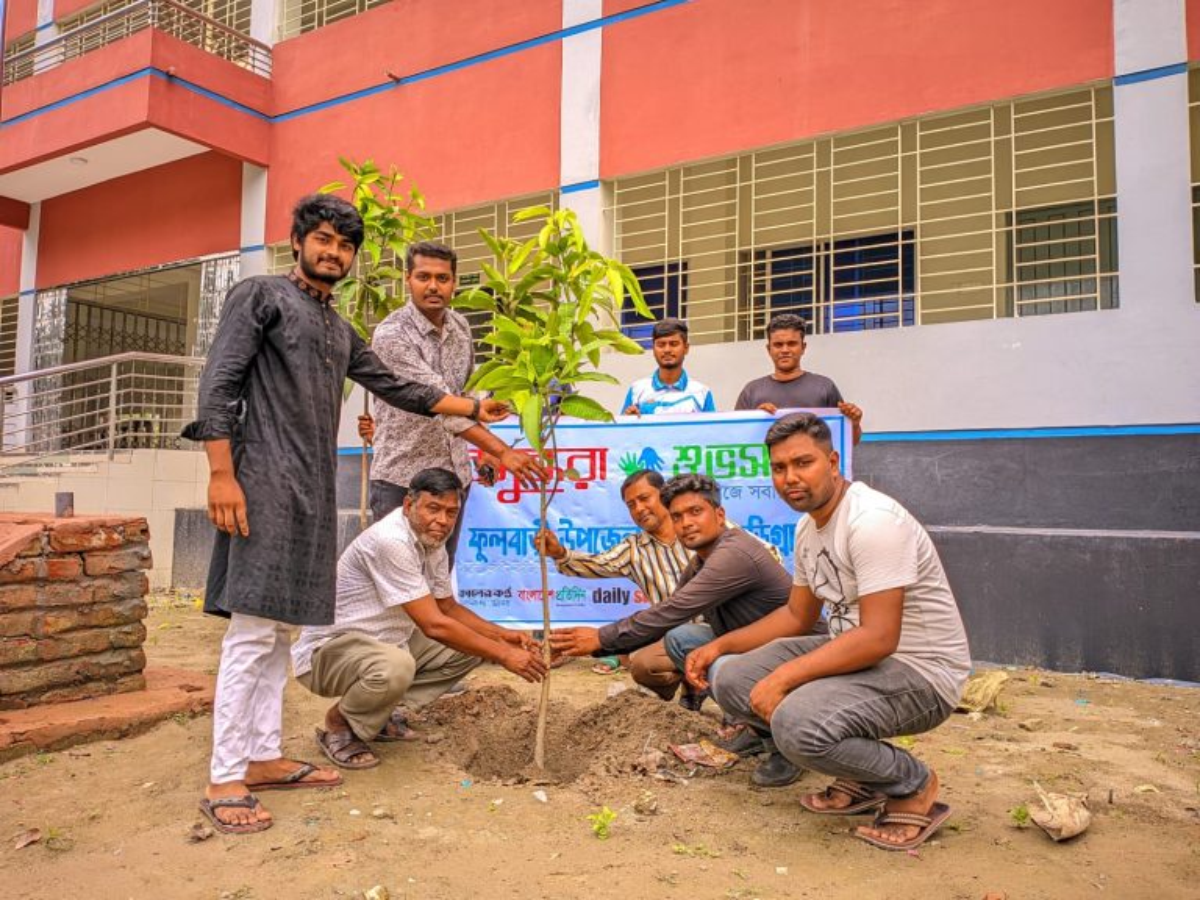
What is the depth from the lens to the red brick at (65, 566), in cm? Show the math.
Edge pixels: (45, 568), (82, 568)
Actual size across the view ≈ 15.3 cm
Size in the image = 82 − 45 = 37 px
Focal length ≈ 900 px
Depth = focal length × actual size ÷ size in the image = 900 × 15.3 ÷ 37 = 372.2 cm
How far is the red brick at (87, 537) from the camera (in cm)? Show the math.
Edge pixels: (48, 537), (124, 532)
Actual size across the view ≈ 31.8 cm
Size in the image = √((124 − 48)² + (537 − 532)²) = 76 px
Depth = focal length × actual size ÷ size in the image = 900 × 31.8 ÷ 76 = 376.6 cm
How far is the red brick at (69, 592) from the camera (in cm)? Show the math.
Edge pixels: (36, 596), (94, 591)
Actual size across the view ≈ 23.8 cm
Size in the image = √((94 − 36)² + (596 − 591)²) = 58 px
Depth = focal length × actual size ÷ size in the image = 900 × 23.8 ÷ 58 = 369.3 cm
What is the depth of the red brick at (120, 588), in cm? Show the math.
Edge pixels: (93, 590), (148, 583)
Actual size across the view ≈ 24.1 cm
Size in the image = √((148 − 93)² + (590 − 583)²) = 55 px
Depth = focal length × actual size ÷ size in the image = 900 × 24.1 ÷ 55 = 394.4 cm
